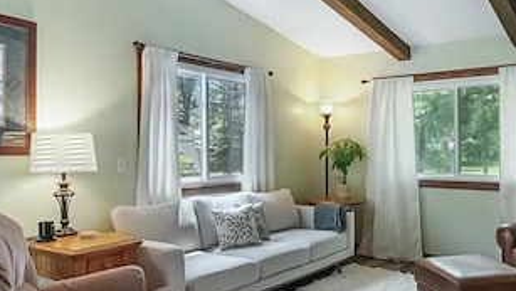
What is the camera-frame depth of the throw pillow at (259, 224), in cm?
394.1
